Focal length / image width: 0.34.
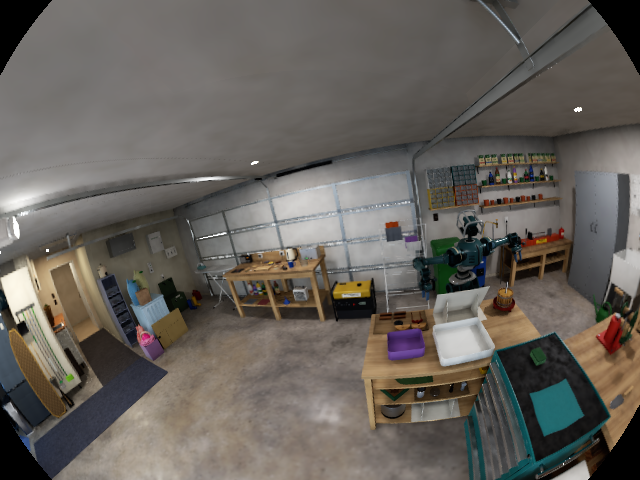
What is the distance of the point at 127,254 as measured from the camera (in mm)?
3373

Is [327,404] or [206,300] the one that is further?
[206,300]

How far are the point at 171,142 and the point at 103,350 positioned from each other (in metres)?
4.968

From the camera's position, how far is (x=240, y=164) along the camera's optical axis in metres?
2.337

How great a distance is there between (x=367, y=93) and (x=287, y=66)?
590mm

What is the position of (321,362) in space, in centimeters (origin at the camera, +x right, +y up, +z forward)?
(1.8, -145.0, 228.6)

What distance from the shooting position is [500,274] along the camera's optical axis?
2874 mm

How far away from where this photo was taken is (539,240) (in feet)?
7.419

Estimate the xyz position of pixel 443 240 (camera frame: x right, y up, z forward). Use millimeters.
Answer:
(1854, -8, 2895)

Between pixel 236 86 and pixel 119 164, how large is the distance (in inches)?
39.85

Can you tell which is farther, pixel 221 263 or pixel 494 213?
pixel 221 263

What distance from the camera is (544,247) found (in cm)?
212.0

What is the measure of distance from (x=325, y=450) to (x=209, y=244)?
4.519 m

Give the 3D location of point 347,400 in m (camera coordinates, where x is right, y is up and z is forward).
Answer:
(0.263, -1.535, 1.668)

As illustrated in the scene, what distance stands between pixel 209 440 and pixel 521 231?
17.148 feet

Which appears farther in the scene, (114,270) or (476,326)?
(114,270)

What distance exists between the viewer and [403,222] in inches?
127.20

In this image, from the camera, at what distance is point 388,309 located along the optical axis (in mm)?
3083

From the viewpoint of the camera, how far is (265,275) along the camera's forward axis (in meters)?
3.209

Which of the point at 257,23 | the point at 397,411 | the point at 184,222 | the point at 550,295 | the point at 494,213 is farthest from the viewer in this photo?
the point at 184,222

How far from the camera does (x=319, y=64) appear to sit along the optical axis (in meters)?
0.689

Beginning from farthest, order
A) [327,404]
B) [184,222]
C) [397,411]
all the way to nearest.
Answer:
[184,222]
[327,404]
[397,411]

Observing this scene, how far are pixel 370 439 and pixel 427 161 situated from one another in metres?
3.542
